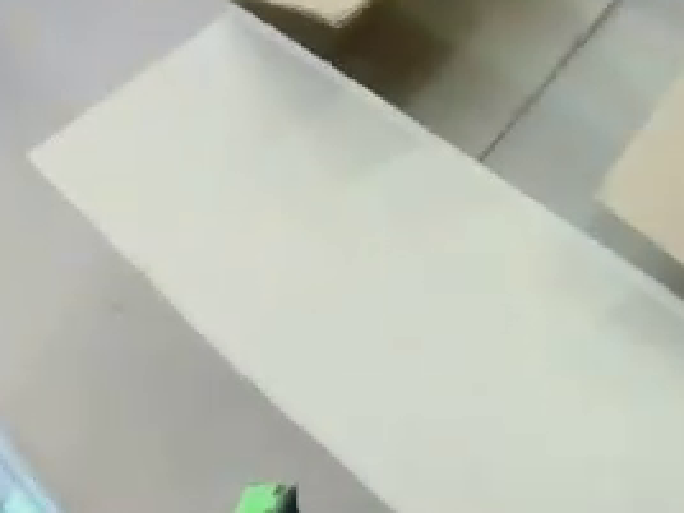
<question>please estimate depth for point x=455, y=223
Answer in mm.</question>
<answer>Approx. 365 millimetres</answer>
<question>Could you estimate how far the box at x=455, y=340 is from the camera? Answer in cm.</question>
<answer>Approx. 33.8 centimetres</answer>
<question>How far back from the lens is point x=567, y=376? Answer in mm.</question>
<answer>Approx. 321 millimetres</answer>
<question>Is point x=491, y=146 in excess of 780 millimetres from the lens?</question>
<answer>No</answer>
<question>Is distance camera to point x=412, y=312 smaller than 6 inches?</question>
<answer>No</answer>
